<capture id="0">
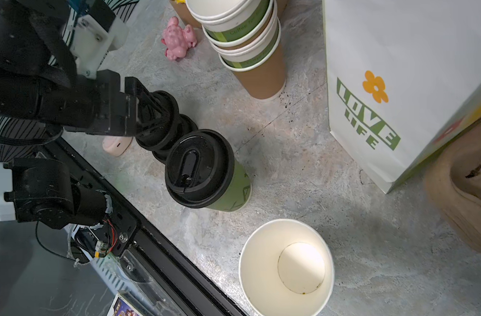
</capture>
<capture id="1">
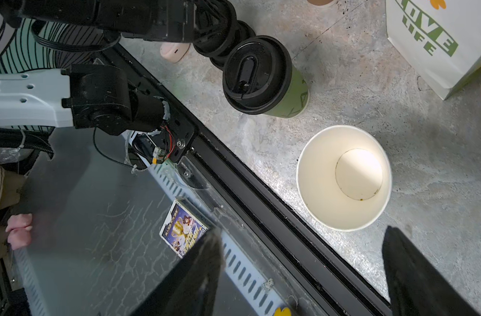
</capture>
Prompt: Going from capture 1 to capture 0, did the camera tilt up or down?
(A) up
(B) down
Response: A

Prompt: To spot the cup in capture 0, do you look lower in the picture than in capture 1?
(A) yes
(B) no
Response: A

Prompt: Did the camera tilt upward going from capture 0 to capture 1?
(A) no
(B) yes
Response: A

